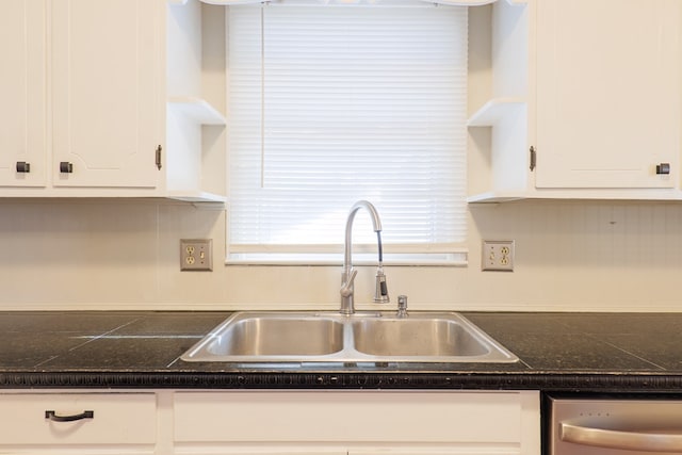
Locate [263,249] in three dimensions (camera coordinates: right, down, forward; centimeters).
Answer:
(-29, 8, 154)

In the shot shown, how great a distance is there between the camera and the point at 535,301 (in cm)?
152

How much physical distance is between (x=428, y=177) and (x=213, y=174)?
81cm

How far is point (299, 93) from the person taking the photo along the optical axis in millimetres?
1552

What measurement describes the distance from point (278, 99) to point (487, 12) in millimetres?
848

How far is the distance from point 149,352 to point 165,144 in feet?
1.95

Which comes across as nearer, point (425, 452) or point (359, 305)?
point (425, 452)

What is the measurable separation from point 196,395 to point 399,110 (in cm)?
117

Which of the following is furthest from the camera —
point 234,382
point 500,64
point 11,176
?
point 500,64

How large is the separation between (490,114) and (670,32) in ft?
1.77

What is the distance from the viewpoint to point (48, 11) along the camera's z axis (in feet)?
3.92

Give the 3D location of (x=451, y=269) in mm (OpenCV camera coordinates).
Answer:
(410, 154, 1528)

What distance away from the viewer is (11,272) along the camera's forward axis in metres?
1.50

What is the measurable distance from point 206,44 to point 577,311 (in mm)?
1694

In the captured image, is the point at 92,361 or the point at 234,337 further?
the point at 234,337

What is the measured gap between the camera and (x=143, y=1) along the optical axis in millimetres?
1200

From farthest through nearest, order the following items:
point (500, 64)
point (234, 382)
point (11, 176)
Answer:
point (500, 64) → point (11, 176) → point (234, 382)

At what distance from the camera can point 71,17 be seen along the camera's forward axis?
1.20 meters

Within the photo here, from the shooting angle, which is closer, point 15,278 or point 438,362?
point 438,362

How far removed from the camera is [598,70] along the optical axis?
3.99 feet

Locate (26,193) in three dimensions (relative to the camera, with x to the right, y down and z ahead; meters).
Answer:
(-0.93, -0.10, 1.21)

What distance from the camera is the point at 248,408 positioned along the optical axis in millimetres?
902

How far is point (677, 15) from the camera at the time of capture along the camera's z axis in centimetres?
122
